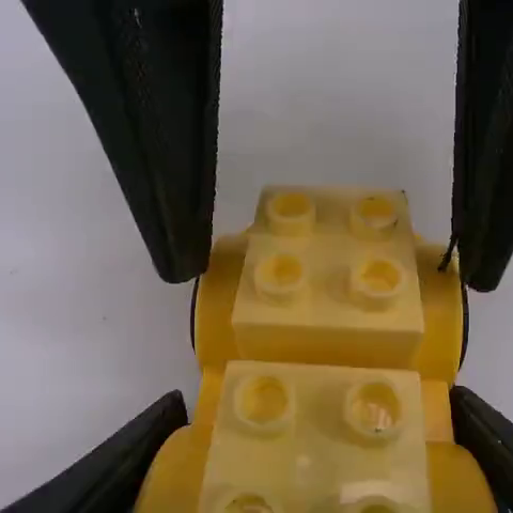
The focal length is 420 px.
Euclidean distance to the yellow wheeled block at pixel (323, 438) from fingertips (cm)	3.4
